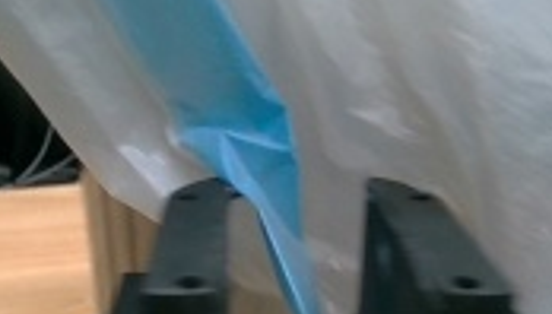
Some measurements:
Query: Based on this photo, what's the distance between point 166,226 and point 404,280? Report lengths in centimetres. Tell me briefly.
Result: roughly 3.1 cm
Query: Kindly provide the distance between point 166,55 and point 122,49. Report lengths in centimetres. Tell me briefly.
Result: Looks like 0.7 cm.
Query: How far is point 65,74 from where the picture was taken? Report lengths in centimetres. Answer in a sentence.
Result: It's roughly 10.6 cm from the lens.
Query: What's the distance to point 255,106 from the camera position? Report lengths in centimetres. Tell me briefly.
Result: Estimated at 10.8 cm.
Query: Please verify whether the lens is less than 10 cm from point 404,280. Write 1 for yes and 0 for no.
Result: 1
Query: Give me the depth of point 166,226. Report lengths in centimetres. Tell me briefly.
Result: 8.7 cm.
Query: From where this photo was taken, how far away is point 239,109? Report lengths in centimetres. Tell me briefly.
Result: Approximately 10.8 cm.
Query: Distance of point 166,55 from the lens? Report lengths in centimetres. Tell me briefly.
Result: About 10.4 cm from the camera.
